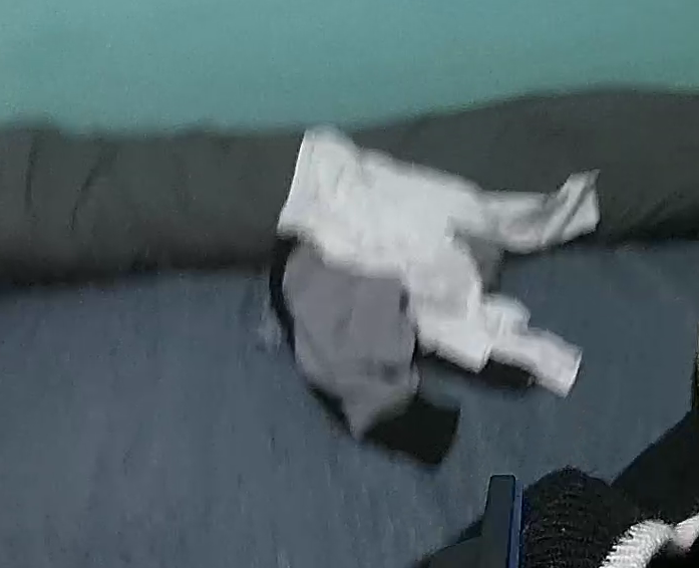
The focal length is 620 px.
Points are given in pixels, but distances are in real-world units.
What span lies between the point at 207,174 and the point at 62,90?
0.469 metres

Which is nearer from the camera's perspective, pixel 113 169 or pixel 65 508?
pixel 65 508

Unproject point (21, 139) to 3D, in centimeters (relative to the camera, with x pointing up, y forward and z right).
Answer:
(28.1, 107.2, -66.2)

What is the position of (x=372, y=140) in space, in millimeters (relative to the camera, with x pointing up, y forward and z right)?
(269, 1154, 36)

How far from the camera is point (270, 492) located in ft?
2.221

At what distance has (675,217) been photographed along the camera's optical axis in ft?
3.597

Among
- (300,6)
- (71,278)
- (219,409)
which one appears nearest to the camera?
(219,409)

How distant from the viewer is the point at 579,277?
3.479 feet

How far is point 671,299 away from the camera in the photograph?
3.199 feet

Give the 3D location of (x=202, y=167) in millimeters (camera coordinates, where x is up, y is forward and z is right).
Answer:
(208, 1088, -274)

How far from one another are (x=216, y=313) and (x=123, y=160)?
0.371 m

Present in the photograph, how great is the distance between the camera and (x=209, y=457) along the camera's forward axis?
72.8cm

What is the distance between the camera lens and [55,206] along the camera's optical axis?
1.009 meters

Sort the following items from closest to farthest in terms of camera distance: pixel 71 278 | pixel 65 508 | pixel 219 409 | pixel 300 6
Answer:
1. pixel 65 508
2. pixel 219 409
3. pixel 71 278
4. pixel 300 6

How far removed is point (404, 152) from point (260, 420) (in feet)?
1.941

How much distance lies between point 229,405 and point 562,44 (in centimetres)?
103.7

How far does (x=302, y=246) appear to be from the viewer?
3.179 feet

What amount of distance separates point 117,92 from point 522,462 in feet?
3.581

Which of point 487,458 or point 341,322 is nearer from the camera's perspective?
point 487,458

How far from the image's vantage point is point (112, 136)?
119.6cm

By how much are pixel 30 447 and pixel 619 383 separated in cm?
82.9

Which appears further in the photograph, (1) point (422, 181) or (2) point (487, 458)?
(1) point (422, 181)

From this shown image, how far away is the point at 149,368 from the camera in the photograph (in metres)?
0.874
